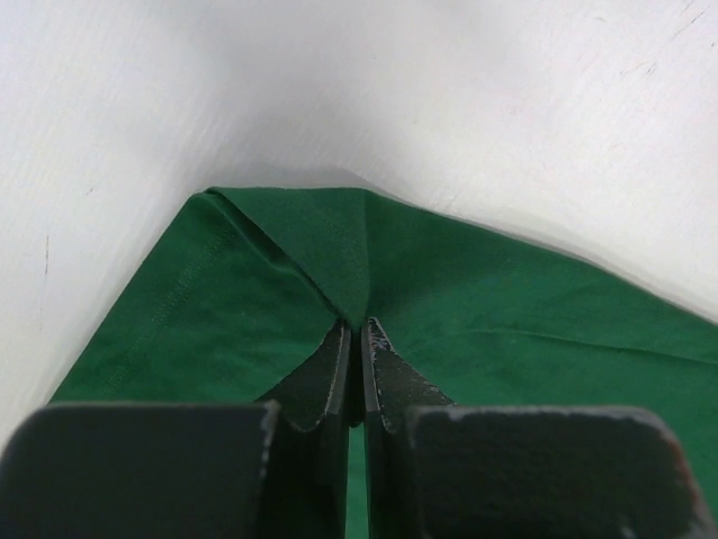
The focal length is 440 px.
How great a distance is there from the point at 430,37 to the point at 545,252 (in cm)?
10.3

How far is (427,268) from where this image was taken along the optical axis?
196mm

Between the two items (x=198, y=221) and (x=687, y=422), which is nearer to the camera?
(x=198, y=221)

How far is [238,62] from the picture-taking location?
0.173m

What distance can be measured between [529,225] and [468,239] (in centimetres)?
2.9

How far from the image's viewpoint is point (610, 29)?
0.178 meters

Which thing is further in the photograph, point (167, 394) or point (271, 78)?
point (167, 394)

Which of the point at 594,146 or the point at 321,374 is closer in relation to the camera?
the point at 321,374

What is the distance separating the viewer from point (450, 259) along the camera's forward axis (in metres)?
0.197

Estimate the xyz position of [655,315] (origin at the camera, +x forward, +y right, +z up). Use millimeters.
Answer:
(210, 143, -22)

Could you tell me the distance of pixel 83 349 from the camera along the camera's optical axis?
7.90 inches

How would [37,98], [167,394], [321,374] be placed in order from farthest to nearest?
[167,394], [37,98], [321,374]

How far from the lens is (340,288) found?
0.193 m

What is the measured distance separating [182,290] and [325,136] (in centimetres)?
9.1

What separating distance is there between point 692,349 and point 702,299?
0.025 metres

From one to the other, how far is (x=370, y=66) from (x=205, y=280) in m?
0.113

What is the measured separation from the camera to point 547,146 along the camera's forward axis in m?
0.188

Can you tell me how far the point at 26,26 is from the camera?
0.167 meters

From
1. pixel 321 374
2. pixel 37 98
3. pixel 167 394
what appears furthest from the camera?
pixel 167 394

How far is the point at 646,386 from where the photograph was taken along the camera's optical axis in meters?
0.222

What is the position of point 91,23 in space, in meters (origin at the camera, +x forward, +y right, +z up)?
(0.168, -0.101, 0.093)

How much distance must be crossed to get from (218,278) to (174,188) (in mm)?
42

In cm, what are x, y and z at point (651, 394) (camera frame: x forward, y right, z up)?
(22.3, 15.1, -6.4)
